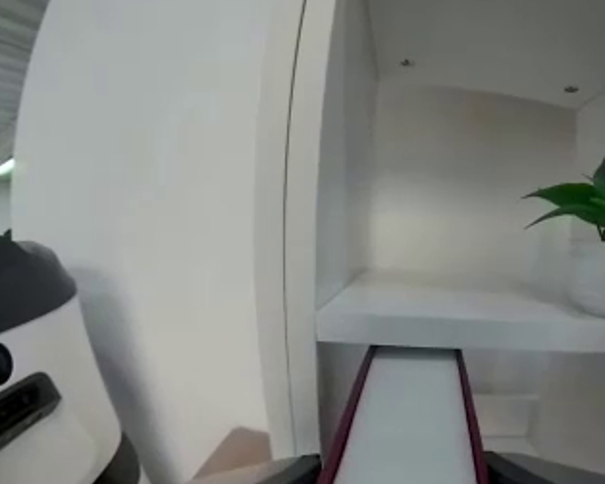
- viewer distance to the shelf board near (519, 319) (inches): 4.3
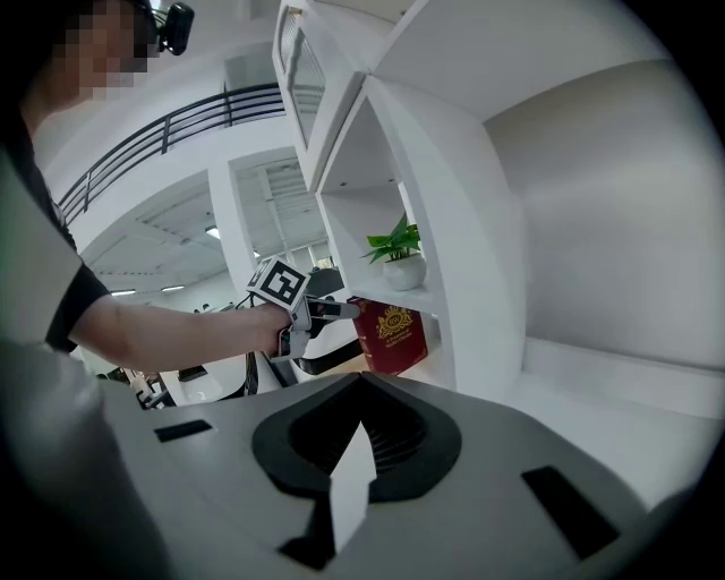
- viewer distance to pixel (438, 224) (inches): 5.4
